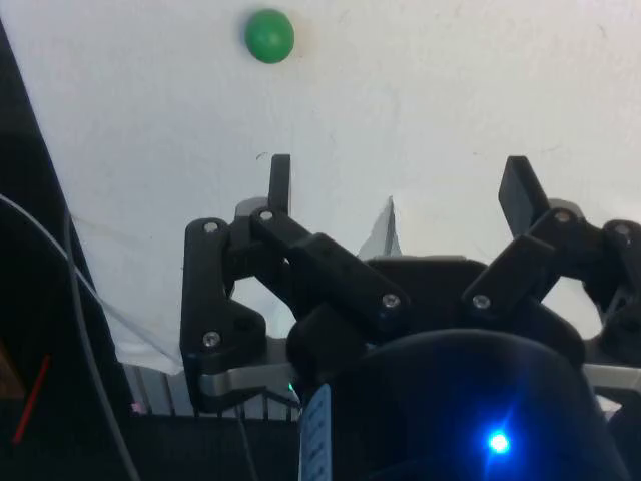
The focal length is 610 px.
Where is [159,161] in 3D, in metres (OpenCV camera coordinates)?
(-0.174, -0.096, 0.653)

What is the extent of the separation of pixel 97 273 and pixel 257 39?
0.41m

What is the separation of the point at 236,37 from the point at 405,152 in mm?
204

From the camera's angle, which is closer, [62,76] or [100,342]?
[62,76]

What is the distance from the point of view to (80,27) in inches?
21.47

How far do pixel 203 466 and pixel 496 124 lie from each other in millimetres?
727

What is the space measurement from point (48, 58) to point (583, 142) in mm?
524

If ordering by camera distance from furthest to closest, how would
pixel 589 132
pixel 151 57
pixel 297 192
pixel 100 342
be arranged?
pixel 100 342 → pixel 297 192 → pixel 589 132 → pixel 151 57

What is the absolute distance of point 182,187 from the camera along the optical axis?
67.8cm

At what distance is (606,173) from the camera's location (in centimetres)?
64.7

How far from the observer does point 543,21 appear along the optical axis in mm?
532

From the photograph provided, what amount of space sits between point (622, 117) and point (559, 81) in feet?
0.27

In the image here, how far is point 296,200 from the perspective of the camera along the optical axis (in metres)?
0.69

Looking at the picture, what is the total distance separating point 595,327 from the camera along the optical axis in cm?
83.6

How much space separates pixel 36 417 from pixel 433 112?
2.982 feet

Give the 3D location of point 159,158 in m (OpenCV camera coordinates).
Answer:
(-0.173, -0.098, 0.650)

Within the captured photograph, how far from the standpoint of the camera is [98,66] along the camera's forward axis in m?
0.57

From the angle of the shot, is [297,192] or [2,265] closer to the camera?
[297,192]

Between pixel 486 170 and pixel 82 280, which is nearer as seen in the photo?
pixel 486 170

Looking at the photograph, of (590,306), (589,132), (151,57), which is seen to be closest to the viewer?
(151,57)

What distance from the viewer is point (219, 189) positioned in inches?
26.75

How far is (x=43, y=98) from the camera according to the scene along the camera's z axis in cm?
60.0

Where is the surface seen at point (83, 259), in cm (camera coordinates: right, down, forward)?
(-30.0, 1.0, 77.1)
